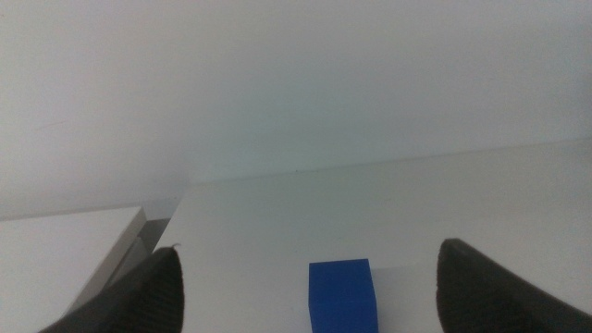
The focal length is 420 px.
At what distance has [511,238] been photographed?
0.428 metres

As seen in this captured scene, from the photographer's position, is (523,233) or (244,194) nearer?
(523,233)

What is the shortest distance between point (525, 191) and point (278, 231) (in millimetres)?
300

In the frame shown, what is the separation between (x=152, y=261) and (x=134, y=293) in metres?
0.016

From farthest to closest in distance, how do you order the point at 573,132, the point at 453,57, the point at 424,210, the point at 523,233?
the point at 573,132 → the point at 453,57 → the point at 424,210 → the point at 523,233

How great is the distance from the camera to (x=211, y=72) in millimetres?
583

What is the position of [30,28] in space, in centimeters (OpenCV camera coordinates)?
(-36.1, -18.8, 56.1)

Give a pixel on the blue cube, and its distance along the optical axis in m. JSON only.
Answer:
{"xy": [341, 295], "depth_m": 0.317}

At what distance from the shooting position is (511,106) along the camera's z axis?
0.598 metres

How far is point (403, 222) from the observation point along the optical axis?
481 mm

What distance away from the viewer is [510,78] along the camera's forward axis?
0.581 metres

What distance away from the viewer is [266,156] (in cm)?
63.7

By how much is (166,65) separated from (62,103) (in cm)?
16.7

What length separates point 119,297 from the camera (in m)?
0.088

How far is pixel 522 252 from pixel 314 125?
0.318 metres

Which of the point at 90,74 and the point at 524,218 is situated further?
the point at 90,74

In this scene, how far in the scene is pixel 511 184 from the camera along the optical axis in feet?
1.726

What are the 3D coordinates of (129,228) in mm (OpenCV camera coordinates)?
(-229, 79, 560)
